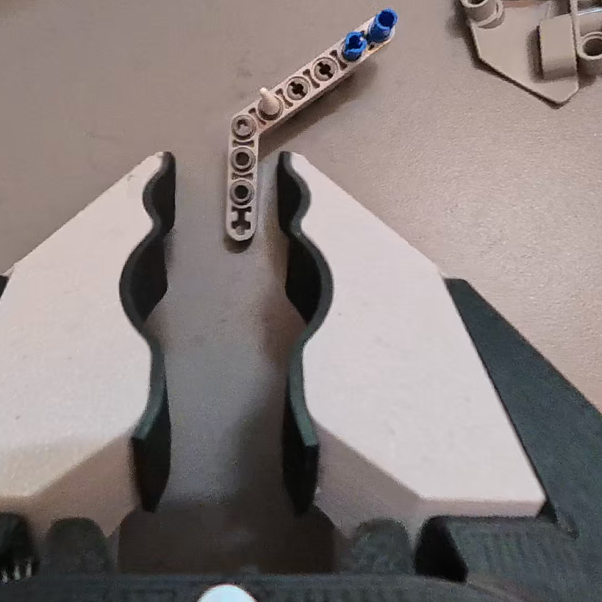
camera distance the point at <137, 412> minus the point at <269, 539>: -69 mm
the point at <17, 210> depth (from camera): 156 mm
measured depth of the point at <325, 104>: 155 mm
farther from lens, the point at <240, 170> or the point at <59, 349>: The point at <240, 170>
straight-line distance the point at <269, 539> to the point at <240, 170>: 84 mm
